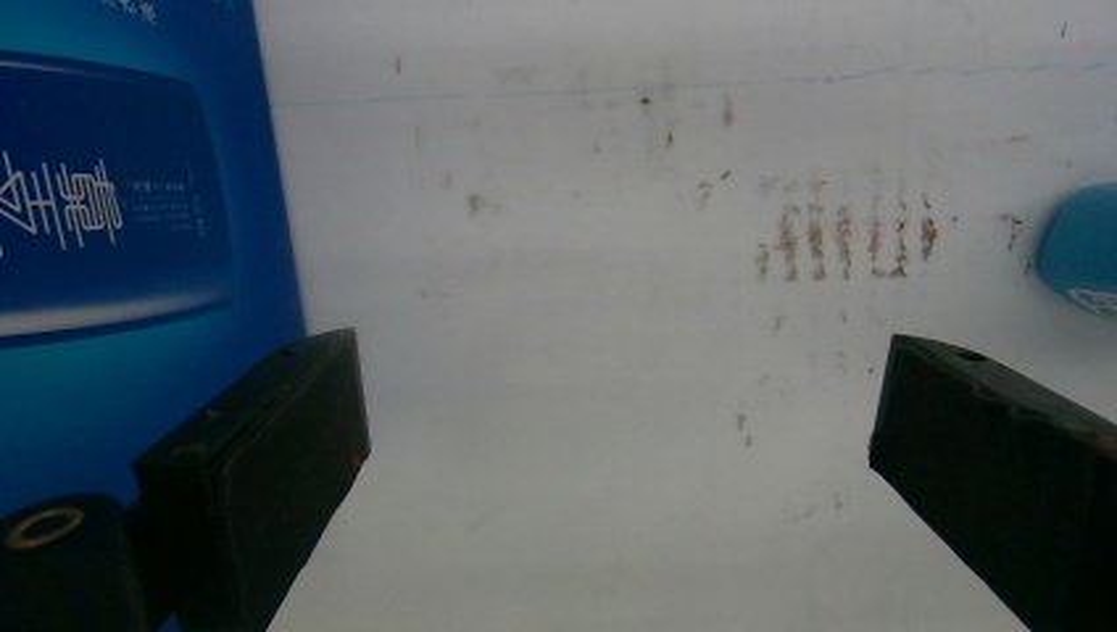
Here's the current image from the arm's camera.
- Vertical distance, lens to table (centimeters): 23.1
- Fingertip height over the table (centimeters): 12.2
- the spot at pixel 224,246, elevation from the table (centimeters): 5.0
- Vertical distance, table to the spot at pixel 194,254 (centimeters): 6.7
